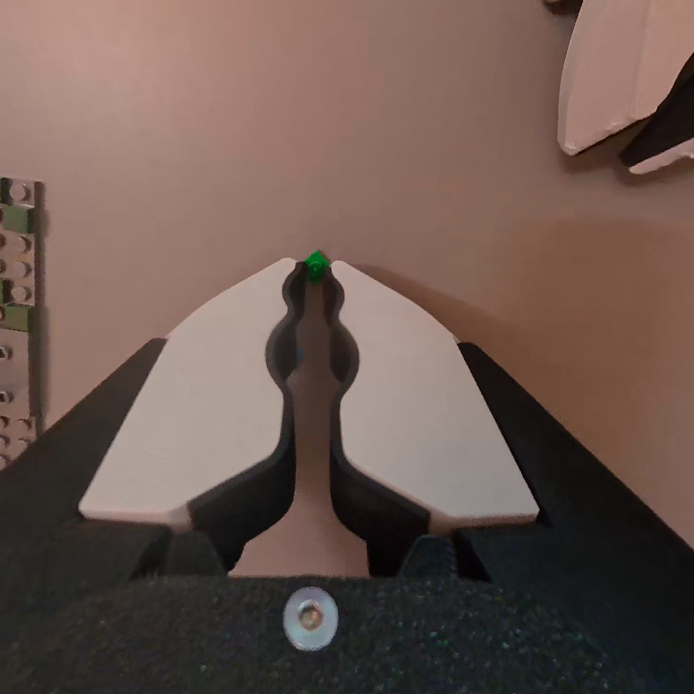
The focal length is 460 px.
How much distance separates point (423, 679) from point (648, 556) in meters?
0.04

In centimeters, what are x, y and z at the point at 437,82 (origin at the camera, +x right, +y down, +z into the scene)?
(2.6, -7.7, 12.8)

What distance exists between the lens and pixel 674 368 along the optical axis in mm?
163

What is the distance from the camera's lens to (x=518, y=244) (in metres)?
0.15

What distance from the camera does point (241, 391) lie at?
0.271 feet

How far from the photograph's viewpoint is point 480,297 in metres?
0.15

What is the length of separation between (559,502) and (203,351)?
65mm

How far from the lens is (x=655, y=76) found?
0.09 metres

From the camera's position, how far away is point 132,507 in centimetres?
6.4

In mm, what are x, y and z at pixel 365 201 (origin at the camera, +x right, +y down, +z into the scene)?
(5, -46, 140)

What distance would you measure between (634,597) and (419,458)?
2.9cm

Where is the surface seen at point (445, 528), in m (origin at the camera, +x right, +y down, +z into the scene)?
(0.013, 0.024, 0.067)

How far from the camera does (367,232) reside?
0.14 metres

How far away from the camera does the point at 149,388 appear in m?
0.08

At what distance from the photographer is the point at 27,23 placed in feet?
0.39
